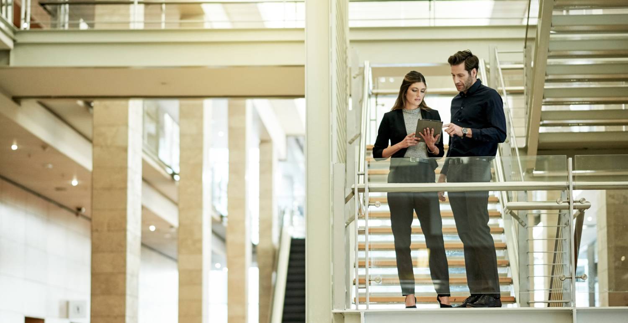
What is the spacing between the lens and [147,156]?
60.8 ft

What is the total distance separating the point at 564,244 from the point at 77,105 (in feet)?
37.7

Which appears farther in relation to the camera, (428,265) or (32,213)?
(32,213)

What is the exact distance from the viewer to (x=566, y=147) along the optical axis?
400 inches

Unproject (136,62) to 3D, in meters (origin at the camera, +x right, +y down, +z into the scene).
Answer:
(-2.53, -1.40, 11.91)

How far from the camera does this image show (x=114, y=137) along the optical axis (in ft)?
47.8

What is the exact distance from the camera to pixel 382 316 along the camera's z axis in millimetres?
5434

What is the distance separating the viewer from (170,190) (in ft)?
73.3

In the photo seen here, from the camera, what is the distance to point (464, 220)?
17.8 feet

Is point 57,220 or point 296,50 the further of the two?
point 57,220

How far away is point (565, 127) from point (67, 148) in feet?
30.3

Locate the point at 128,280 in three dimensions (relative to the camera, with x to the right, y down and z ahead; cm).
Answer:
(-315, 203, 1423)

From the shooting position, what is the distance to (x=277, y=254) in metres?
23.1

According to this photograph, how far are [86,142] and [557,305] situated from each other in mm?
13246

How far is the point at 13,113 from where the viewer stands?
514 inches

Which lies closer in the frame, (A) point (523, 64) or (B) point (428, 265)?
(B) point (428, 265)

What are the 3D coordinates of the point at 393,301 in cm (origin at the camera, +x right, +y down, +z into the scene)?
(52, 91, 543)

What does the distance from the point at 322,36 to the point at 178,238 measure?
37.5ft

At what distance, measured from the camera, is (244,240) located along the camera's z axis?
67.8ft

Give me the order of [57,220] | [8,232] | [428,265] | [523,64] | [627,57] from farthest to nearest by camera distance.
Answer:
1. [57,220]
2. [8,232]
3. [523,64]
4. [627,57]
5. [428,265]

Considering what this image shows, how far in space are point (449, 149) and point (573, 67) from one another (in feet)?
11.3

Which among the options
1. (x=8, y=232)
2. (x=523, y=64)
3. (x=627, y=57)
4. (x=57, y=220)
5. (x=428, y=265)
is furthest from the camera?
(x=57, y=220)

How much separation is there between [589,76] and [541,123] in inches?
31.5
